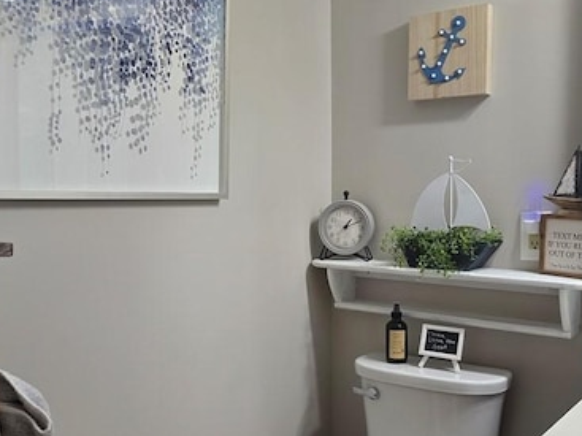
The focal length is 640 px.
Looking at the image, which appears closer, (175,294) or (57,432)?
(57,432)

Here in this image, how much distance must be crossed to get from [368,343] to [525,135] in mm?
793

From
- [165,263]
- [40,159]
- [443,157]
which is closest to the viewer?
[40,159]

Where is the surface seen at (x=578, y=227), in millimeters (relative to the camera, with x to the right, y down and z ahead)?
(726, 24, 1599)

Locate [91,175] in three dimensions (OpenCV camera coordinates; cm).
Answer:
(-42, -9, 138)

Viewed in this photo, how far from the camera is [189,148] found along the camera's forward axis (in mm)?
1597

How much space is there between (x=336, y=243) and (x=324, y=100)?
46 cm

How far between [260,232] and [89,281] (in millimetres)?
565

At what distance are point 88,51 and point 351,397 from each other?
132cm

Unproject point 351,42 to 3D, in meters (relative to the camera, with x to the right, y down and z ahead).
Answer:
(0.19, -0.55, 2.05)

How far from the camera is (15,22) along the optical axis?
4.05ft

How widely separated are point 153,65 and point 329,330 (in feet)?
3.40

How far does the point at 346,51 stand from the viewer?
206 cm

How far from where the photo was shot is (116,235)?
145cm

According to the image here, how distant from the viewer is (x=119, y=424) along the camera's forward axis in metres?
1.46

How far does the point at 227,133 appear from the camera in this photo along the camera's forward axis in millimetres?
1685

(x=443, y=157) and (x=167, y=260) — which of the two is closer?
(x=167, y=260)

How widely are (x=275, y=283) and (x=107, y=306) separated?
1.89ft

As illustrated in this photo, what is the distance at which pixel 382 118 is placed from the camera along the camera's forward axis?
198cm

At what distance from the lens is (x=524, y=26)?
1715mm

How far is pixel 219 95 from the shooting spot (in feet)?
5.47

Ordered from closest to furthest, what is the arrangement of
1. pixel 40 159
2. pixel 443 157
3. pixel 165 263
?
pixel 40 159
pixel 165 263
pixel 443 157

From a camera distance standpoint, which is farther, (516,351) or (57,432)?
(516,351)
